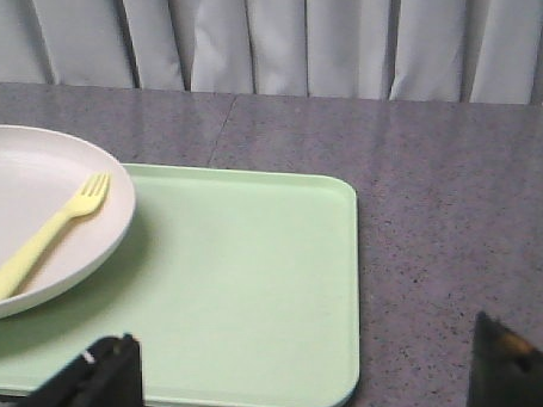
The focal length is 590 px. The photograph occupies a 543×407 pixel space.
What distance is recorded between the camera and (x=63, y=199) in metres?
0.52

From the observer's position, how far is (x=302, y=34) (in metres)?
0.70

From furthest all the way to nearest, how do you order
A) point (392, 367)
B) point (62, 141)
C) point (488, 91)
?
point (488, 91), point (62, 141), point (392, 367)

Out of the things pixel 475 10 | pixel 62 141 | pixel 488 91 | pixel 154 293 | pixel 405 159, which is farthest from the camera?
pixel 488 91

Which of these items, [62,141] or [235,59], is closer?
[62,141]

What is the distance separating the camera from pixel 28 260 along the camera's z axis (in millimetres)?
445

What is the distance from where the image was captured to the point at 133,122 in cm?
66.9

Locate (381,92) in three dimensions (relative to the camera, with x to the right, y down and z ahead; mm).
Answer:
(136, -137, 724)

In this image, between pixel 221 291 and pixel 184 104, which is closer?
pixel 221 291

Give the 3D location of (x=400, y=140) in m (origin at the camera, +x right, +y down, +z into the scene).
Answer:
(0.139, -0.068, 0.632)

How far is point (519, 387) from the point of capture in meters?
0.09

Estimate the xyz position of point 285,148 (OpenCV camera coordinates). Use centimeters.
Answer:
(1.5, -5.7, 61.5)

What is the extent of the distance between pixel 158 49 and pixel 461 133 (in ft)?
1.23

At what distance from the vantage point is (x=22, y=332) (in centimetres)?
38.4

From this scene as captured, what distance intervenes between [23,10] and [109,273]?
0.44 meters

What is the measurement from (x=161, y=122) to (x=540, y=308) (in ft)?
1.44

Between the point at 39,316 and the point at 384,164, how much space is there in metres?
0.34

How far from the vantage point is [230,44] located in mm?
717

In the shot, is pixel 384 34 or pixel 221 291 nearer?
pixel 221 291

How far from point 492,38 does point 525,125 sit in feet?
0.35

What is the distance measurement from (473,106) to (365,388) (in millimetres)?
468

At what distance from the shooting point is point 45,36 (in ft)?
2.40

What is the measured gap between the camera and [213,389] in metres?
0.34
